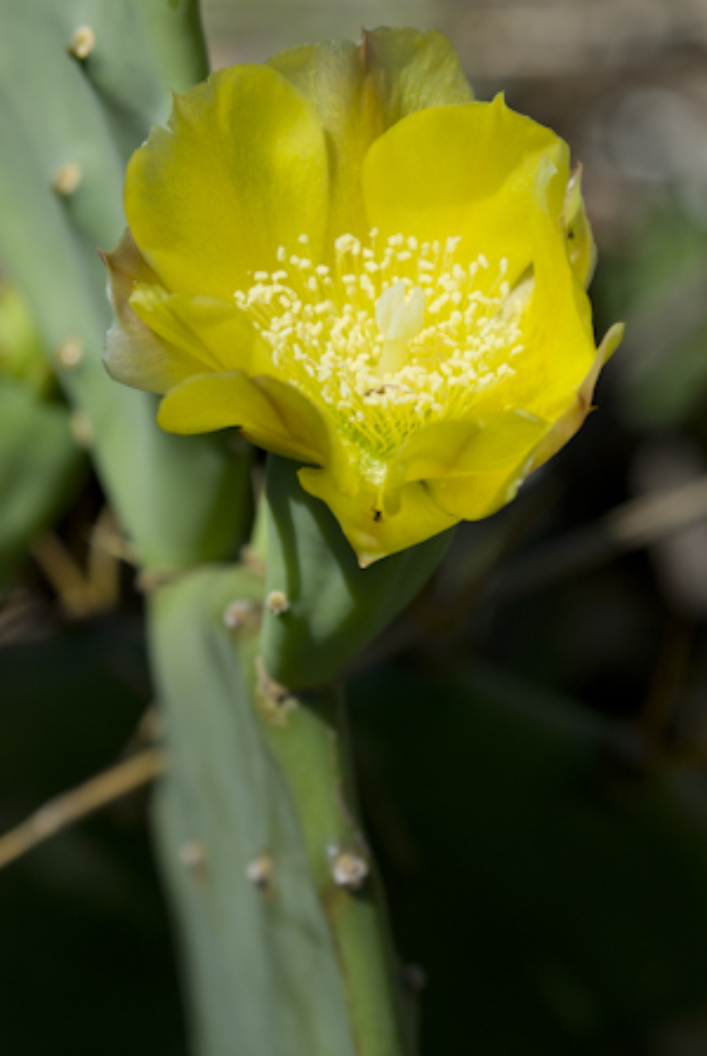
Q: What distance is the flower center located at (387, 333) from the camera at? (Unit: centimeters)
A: That's 22.6 cm.
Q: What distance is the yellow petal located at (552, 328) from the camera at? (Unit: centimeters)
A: That's 21.4 cm.
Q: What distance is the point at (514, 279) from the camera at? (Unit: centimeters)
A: That's 22.9 cm.
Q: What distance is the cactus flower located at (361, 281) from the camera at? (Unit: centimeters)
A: That's 23.5 cm.
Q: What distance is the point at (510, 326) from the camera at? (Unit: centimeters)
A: That's 22.7 cm.
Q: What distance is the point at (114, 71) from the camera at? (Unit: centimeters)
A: That's 24.8 cm.
